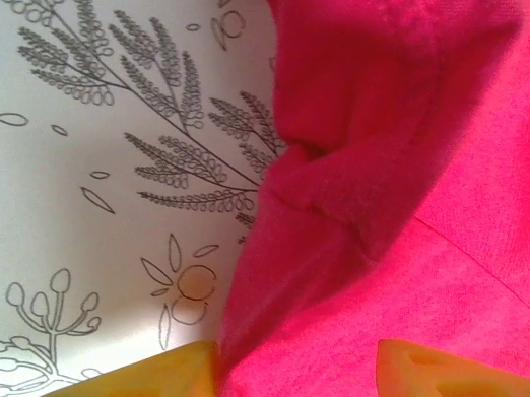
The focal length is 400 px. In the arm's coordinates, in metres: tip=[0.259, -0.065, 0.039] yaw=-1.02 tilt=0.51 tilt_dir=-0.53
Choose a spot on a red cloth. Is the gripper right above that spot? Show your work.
Red cloth: pixel (436, 211)
Where the gripper would land: (268, 322)
Gap right in the picture ≈ 0.059 m
Gap up in the picture ≈ 0.026 m
Picture right, in the arm's axes = (cos(yaw), sin(yaw)) = (cos(-1.02), sin(-1.02)) = (0.523, -0.852)
Picture up, in the arm's axes = (-sin(yaw), cos(yaw)) = (0.852, 0.523)
Move = gap right × picture right + gap up × picture up = 0.059 × (0.523, -0.852) + 0.026 × (0.852, 0.523) = (0.053, -0.037) m
Goal = tip + move = (0.259, -0.065) + (0.053, -0.037) = (0.312, -0.102) m
Distance to move = √(0.053² + (-0.037)²) = 0.065 m
Lined up (within 0.02 m)? 0.065 ≥ 0.02, so no
